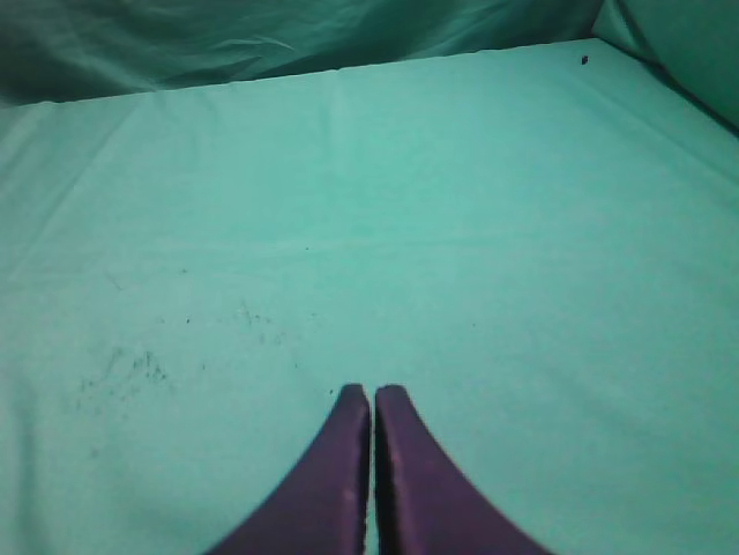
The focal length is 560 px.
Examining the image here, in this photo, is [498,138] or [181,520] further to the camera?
[498,138]

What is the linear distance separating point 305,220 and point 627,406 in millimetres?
248

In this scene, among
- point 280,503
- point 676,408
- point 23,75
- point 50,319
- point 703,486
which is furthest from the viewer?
point 23,75

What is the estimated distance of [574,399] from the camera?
26.9 centimetres

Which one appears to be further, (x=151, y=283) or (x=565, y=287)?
(x=151, y=283)

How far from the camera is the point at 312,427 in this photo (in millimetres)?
275

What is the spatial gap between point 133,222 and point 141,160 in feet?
0.37

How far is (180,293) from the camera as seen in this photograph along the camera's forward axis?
0.37 m

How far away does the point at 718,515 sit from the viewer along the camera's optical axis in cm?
21.9

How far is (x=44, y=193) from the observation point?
505 millimetres

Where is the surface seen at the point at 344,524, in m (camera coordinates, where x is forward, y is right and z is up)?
(0.068, -0.003, -0.032)

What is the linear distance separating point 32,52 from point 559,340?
0.70 m

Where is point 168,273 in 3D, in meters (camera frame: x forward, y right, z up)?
(0.388, -0.139, -0.011)

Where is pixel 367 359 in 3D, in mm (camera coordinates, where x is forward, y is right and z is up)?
(304, -2, -55)

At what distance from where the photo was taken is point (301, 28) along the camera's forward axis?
0.66 metres

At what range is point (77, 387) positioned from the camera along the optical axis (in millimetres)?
314

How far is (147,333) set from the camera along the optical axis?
343 mm

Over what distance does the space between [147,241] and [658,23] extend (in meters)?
0.49

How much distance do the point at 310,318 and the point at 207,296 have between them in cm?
7.5

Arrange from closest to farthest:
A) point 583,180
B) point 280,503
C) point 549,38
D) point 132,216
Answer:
point 280,503
point 583,180
point 132,216
point 549,38

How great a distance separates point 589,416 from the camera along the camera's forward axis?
260 millimetres

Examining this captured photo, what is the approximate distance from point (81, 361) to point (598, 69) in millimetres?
519

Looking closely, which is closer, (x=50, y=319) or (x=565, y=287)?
(x=565, y=287)
